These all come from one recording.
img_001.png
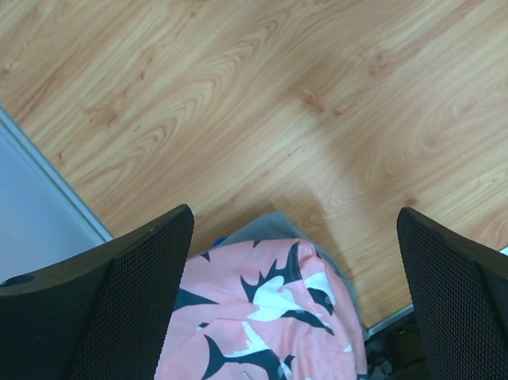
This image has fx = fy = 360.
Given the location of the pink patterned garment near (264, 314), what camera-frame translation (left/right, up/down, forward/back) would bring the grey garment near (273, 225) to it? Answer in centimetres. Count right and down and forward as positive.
[-0.6, +8.8, -3.7]
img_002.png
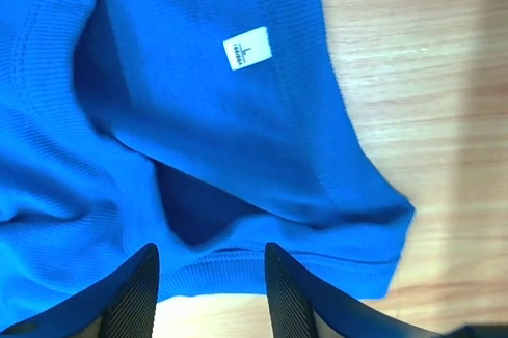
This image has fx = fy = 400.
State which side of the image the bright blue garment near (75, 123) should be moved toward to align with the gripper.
right
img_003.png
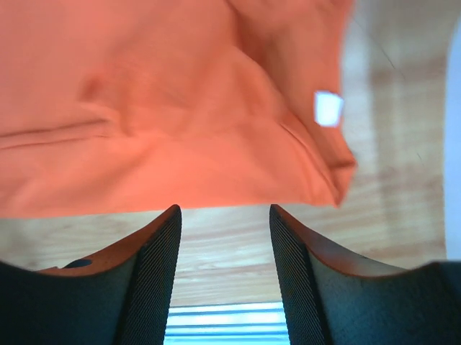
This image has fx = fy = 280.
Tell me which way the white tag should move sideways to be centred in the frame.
left
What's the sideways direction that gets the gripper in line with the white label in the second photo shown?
right
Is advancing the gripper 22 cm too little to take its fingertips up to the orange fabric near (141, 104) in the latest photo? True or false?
False.
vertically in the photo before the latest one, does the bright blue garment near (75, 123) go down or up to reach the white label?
up
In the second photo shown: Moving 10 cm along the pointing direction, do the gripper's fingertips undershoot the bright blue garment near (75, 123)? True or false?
False.
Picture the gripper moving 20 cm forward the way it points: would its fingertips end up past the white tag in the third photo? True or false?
True.
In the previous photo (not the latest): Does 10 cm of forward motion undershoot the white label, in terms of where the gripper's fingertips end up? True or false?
False.
